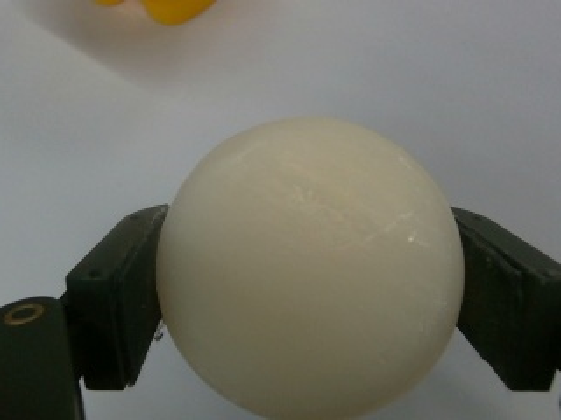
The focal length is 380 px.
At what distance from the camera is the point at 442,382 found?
12.8 centimetres

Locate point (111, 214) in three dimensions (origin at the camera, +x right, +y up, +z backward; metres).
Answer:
(-0.075, -0.002, -0.166)

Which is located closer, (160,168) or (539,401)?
(539,401)

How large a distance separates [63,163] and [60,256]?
44mm

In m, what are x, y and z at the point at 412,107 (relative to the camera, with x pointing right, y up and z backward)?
(0.052, 0.041, -0.152)

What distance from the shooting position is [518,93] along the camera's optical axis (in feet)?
0.480

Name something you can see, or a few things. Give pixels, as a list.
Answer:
- ball (309,266)

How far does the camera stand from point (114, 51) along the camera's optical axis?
0.188 meters

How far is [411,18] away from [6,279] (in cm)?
21.2

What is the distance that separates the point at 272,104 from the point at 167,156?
2.03 inches

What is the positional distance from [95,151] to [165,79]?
0.154 ft

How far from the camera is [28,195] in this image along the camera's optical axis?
177mm

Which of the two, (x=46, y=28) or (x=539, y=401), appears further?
(x=46, y=28)

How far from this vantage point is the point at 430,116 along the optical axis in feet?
0.493

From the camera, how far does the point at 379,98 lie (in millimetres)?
156

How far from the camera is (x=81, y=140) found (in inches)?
7.02

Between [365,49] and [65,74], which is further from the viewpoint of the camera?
[65,74]

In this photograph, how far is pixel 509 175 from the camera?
140 mm
